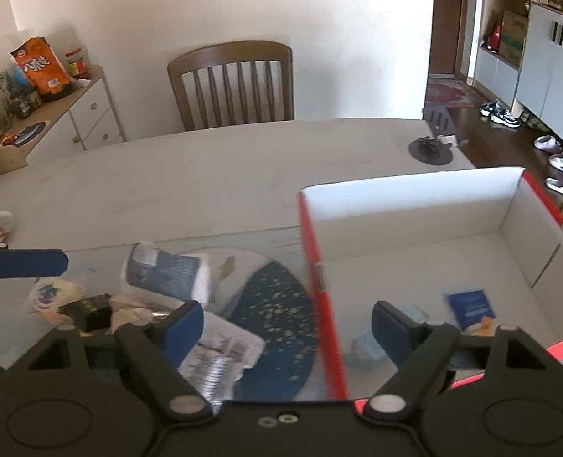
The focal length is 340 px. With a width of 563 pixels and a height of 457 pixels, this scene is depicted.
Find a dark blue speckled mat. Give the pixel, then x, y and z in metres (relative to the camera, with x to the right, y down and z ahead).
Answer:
(278, 326), at (-0.003, 0.103, 0.347)

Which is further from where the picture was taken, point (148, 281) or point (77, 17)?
point (77, 17)

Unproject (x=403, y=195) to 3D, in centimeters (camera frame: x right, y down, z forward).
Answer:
(13.0, -3.5, 34.5)

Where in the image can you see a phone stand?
[433, 149]

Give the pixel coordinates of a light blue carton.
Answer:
[369,342]

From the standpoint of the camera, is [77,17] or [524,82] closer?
[77,17]

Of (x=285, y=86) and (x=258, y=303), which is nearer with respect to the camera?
(x=258, y=303)

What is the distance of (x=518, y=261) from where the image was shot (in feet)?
1.175

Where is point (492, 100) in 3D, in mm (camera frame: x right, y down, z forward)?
(1783, -1093, 2333)

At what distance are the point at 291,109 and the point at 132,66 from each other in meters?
0.644

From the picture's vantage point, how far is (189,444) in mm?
47

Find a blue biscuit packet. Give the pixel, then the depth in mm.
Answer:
(470,308), 313 mm

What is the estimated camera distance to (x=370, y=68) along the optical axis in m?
1.187

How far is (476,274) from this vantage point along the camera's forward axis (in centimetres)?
36.1

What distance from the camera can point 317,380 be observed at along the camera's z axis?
300mm

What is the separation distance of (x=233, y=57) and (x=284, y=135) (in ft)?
2.183

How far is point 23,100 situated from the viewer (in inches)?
34.35

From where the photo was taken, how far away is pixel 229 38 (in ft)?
3.549

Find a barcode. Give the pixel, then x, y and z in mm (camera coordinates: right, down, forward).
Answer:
(213, 375), at (-62, 133, 284)

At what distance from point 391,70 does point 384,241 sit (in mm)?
1072

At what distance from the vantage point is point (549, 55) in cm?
148.0

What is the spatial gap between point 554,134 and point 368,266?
90.84 inches
